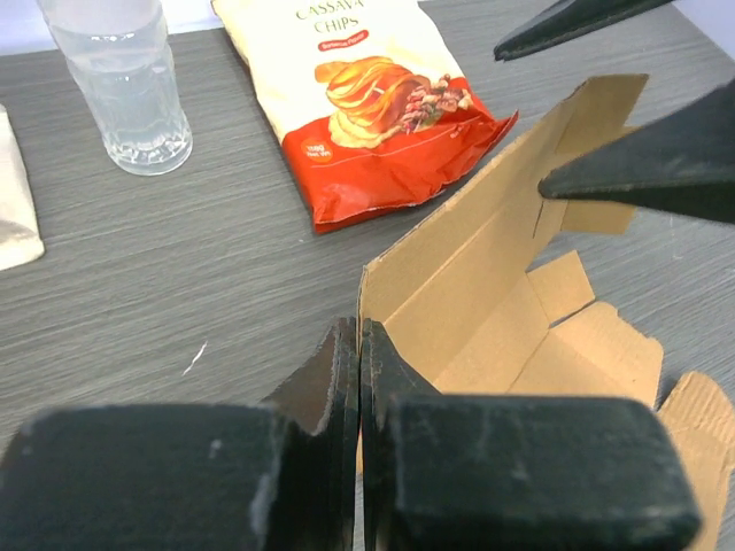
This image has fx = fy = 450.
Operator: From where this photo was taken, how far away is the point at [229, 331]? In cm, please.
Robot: approx. 30.0 centimetres
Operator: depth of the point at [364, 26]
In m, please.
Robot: approx. 0.406 metres
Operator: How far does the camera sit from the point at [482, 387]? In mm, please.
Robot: approx. 297 millimetres
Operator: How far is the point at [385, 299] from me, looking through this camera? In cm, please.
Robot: approx. 15.6 centimetres
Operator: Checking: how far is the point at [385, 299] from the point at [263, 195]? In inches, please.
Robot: approx. 9.1 inches
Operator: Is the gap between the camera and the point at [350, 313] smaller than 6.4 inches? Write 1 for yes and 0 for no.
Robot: 0
